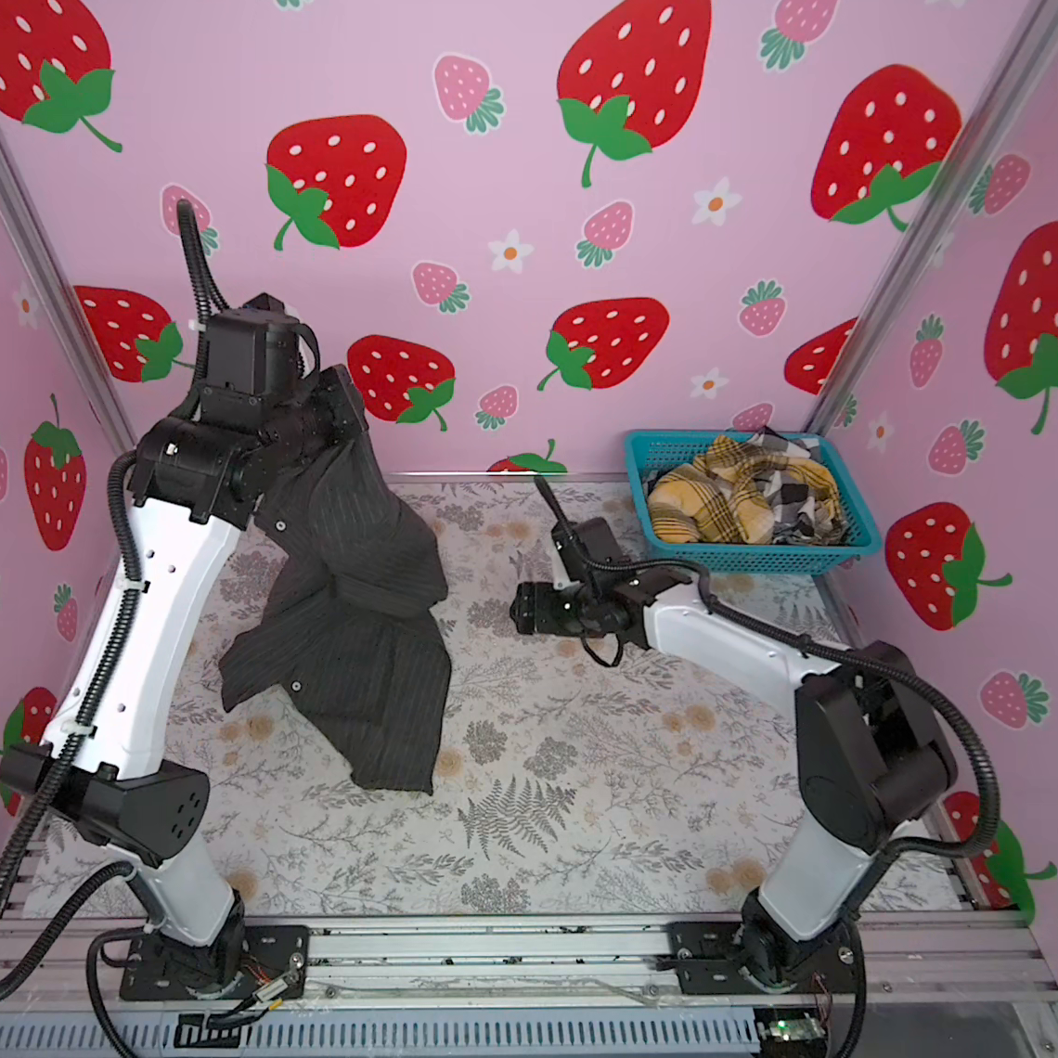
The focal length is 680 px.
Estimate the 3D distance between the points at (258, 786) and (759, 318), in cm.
99.5
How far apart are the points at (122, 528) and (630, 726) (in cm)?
73.5
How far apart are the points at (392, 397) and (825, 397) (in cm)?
72.0
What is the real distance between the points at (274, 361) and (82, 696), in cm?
26.7
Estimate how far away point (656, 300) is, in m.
1.011
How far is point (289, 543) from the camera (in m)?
0.856
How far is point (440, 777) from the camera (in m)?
0.894
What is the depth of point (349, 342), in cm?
107.1
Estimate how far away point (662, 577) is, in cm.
68.6
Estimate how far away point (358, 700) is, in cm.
94.9
